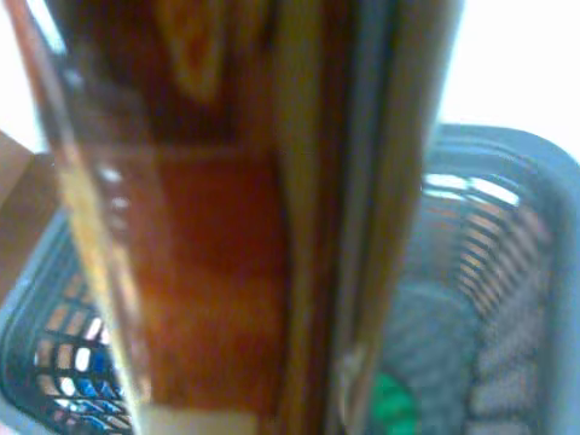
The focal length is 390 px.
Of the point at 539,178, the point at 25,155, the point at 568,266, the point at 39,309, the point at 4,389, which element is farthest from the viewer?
the point at 25,155

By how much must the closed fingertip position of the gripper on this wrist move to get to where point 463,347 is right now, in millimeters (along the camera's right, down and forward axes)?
(192, 105, 337)

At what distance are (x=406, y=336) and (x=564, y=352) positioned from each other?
269 millimetres

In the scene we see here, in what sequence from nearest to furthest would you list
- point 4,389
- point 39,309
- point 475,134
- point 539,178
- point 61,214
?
1. point 539,178
2. point 475,134
3. point 4,389
4. point 39,309
5. point 61,214

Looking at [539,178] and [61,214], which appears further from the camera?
[61,214]

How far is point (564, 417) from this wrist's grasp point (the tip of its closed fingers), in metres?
0.172

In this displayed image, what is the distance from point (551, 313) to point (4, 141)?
1112 mm

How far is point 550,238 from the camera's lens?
0.245 meters

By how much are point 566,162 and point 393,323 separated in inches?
10.89

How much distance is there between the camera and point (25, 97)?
28.84 inches

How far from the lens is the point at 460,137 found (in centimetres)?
28.0

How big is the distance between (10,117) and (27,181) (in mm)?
172

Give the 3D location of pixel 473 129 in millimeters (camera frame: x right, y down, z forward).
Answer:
(126, -60, 277)

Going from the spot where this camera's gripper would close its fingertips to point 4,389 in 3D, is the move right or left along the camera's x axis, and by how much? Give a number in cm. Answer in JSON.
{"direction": "left", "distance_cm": 23.7}

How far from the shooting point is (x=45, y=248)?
372 millimetres

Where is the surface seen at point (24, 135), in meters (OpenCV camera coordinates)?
(-0.640, -0.197, 0.898)

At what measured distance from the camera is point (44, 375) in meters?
0.359

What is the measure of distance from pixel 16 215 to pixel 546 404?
3.393ft

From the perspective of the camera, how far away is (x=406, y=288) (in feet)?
1.585

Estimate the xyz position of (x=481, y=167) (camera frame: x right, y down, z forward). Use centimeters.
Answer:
(13.3, -3.5, 28.1)

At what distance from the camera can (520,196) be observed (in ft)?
0.904

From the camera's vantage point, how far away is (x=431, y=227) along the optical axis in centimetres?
39.2

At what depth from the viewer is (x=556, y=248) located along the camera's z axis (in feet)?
0.777

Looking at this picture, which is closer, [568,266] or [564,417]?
[564,417]

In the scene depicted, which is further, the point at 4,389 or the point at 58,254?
the point at 58,254

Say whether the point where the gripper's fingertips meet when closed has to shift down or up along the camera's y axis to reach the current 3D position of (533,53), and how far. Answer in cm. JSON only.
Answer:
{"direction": "up", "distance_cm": 16.9}

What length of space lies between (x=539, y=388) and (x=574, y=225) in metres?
0.093
